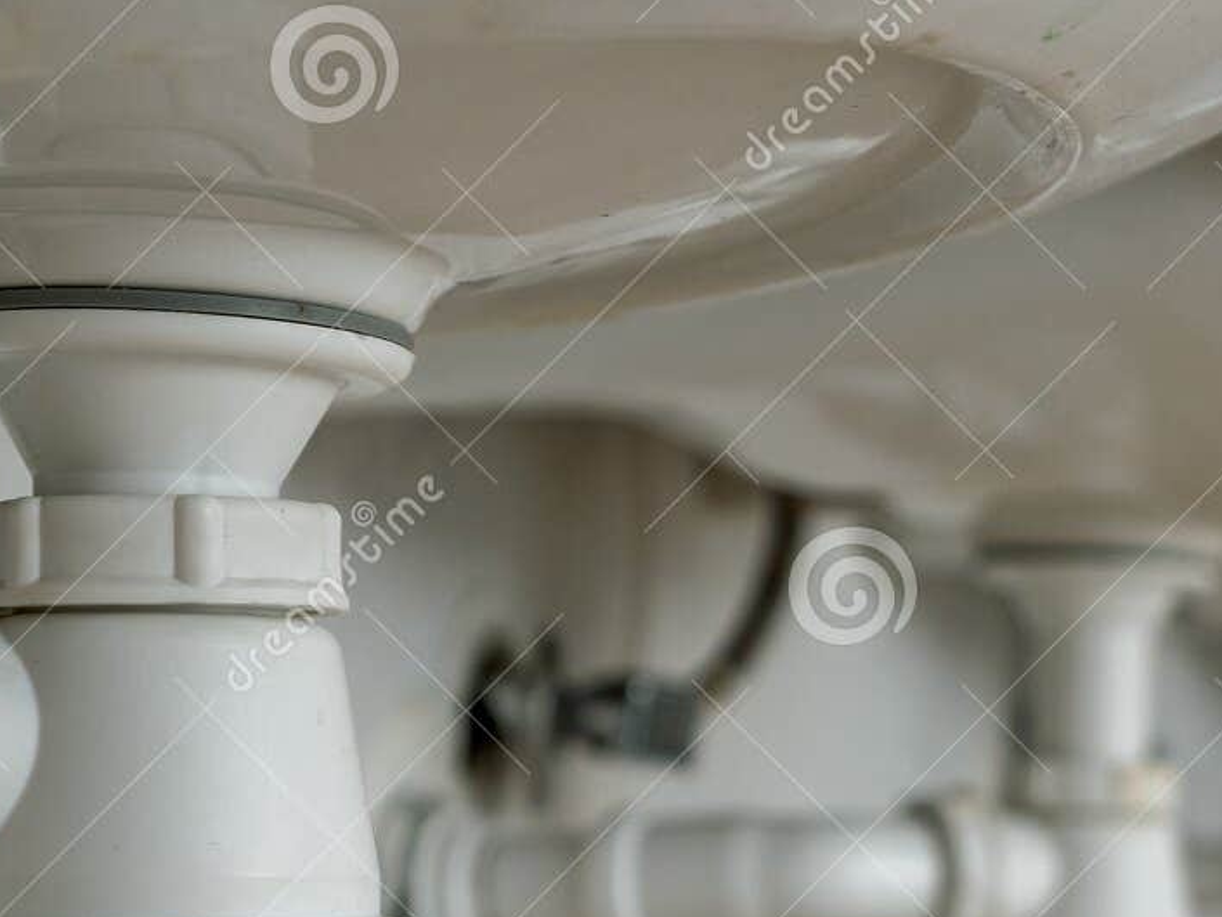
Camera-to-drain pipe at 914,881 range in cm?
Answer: 88.8
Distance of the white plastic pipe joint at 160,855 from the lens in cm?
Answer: 56.8
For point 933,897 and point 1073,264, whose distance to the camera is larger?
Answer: point 933,897
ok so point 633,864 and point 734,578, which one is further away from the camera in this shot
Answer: point 734,578
